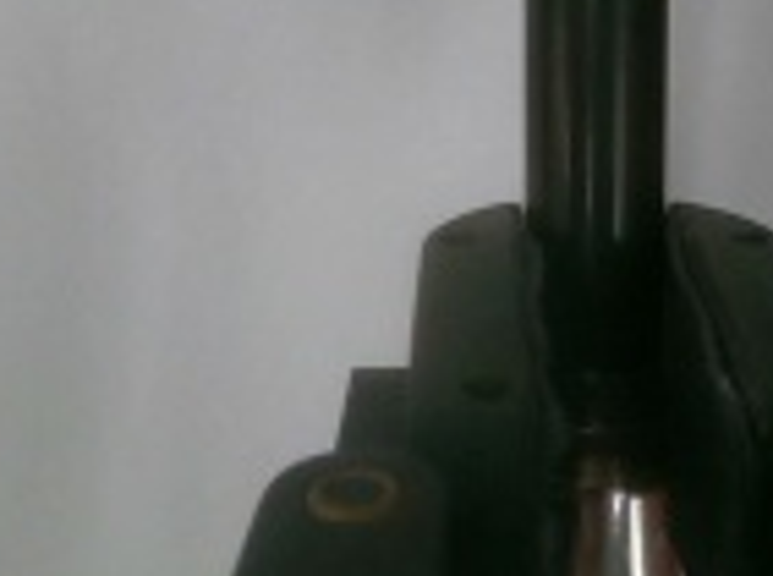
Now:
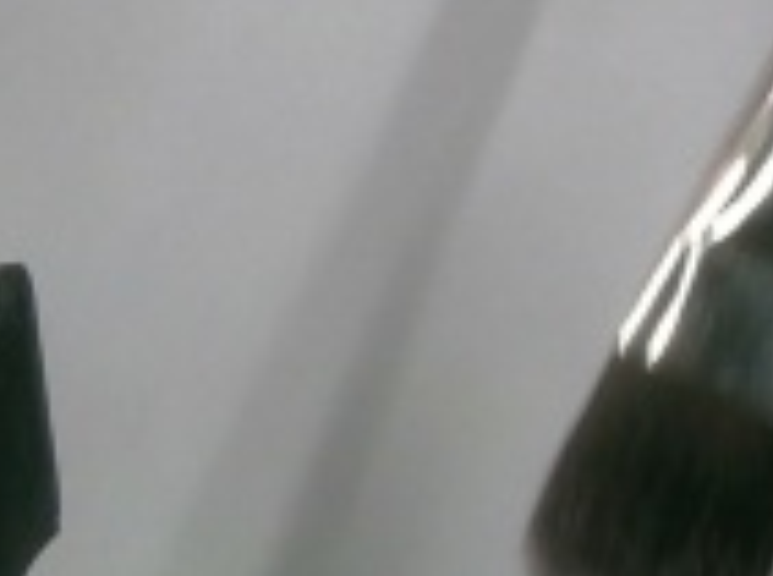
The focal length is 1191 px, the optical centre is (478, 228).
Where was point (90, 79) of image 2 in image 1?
out of view
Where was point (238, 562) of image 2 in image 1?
out of view
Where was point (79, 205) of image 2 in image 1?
out of view
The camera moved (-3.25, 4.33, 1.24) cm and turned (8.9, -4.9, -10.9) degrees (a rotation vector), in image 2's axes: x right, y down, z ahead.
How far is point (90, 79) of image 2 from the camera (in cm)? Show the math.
Match in image 1: out of view, so can't triangulate
Depth by eye ≈ 17.9 cm
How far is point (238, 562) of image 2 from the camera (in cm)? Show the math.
Match in image 1: out of view, so can't triangulate
Depth by eye ≈ 15.8 cm
